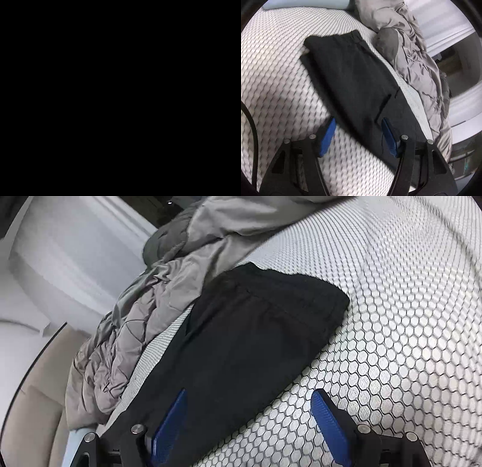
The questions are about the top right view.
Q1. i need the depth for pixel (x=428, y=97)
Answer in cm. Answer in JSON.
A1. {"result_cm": 50.8}

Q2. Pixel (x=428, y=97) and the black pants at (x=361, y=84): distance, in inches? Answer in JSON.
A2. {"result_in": 23.2}

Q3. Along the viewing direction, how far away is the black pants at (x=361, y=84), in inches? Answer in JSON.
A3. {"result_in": 6.6}

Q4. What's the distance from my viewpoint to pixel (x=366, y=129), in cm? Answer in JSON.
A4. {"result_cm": 14.2}

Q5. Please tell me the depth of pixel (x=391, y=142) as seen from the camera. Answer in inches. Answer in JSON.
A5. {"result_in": 3.3}

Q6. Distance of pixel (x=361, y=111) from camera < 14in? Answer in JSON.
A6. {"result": true}

